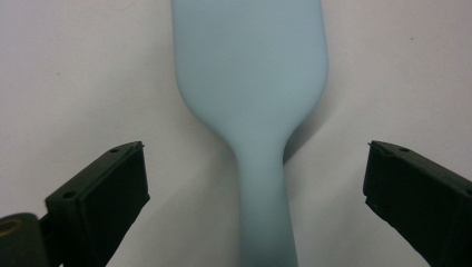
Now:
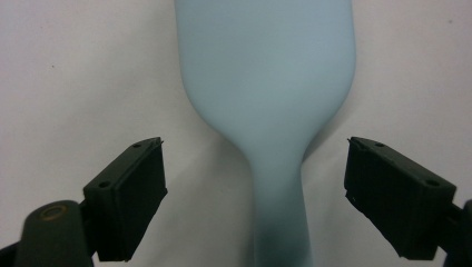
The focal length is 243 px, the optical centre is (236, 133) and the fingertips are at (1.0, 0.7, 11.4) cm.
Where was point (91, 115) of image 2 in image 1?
[91, 120]
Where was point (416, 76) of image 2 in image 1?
[387, 83]
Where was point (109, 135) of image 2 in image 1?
[107, 139]
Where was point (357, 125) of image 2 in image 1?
[337, 126]
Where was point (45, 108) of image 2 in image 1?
[47, 112]
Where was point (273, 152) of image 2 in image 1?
[257, 145]
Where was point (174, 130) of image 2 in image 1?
[169, 134]
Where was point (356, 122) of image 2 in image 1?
[335, 124]
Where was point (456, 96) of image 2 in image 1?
[423, 101]
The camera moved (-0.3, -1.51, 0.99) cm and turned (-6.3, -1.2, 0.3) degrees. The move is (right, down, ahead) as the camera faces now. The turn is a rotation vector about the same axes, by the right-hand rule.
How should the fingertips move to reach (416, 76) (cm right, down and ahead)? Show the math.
In image 1: (387, 83)
Lens distortion: small
With the camera's turn undone = (387, 83) rotated by (6.3, 1.2, -0.3) degrees = (398, 53)
Disparity in y = 53 - 76 = -23 px
Pixels from centre = 53 - 133 = -80 px
Depth = (focal length * move down - pixels from centre * move ahead) / disparity = (243 * (-1.51) - (-80) * 0.99) / (-23) = (-366.93 - (-79.2)) / (-23) = -287.73 / (-23) = 12.5 cm
Right of the camera ≈ 9.4 cm
Down from the camera ≈ -3.0 cm
Offset = (right, down, depth) - fingertips = (9.4, -3.0, 12.5) - (1.0, 0.7, 11.4) = (8.4, -3.7, 1.1) cm
Between the fingers? no
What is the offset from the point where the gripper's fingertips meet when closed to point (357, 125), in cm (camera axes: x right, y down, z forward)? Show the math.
In image 1: (337, 126)
Lens distortion: small
With the camera's turn undone = (337, 126) rotated by (6.3, 1.2, -0.3) degrees = (344, 98)
Disparity in y = 98 - 125 = -27 px
Pixels from centre = 98 - 133 = -35 px
Depth = (focal length * move down - pixels from centre * move ahead) / disparity = (243 * (-1.51) - (-35) * 0.99) / (-27) = (-366.93 - (-34.65)) / (-27) = -332.28 / (-27) = 12.3 cm
Right of the camera = (x - centre x) * depth / focal length = (357 - 236) * 12.3 / 243 = 6.1 cm
Down from the camera = (y - centre y) * depth / focal length = (125 - 133) * 12.3 / 243 = -0.4 cm
Offset = (right, down, depth) - fingertips = (6.1, -0.4, 12.3) - (1.0, 0.7, 11.4) = (5.1, -1.1, 0.9) cm
Between the fingers? no
